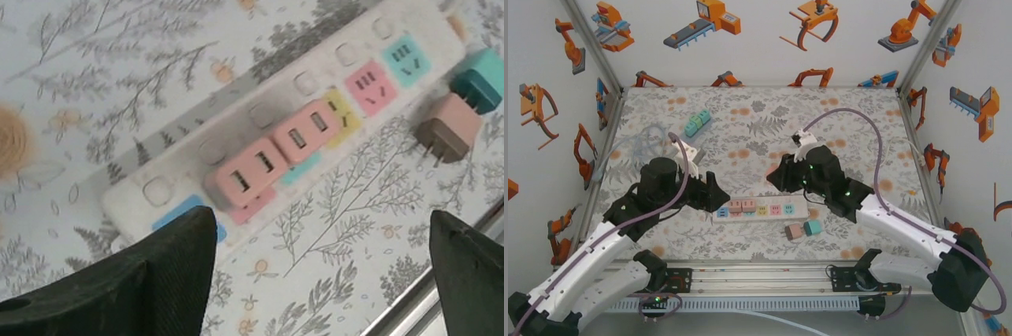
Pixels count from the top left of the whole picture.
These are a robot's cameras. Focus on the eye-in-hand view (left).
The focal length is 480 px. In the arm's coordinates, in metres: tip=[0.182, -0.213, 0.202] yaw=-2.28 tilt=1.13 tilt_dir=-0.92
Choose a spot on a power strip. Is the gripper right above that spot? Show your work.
Power strip: pixel (370, 88)
Where the gripper would land: (213, 240)
Offset right in the image ≈ 0.106 m
Offset up in the image ≈ 0.113 m
Image right, in the arm's axes = (cos(yaw), sin(yaw)) = (cos(-2.28), sin(-2.28)) = (-0.651, -0.759)
Image up, in the arm's axes = (-sin(yaw), cos(yaw)) = (0.759, -0.651)
Move = offset right * image right + offset up * image up = 0.106 * (-0.651, -0.759) + 0.113 * (0.759, -0.651) = (0.017, -0.154) m
Target = tip + move = (0.182, -0.213) + (0.017, -0.154) = (0.199, -0.367) m
Length of the move = sqrt(0.017^2 + (-0.154)^2) = 0.155 m
Lined up (within 0.02 m)? 0.155 >= 0.02, so no
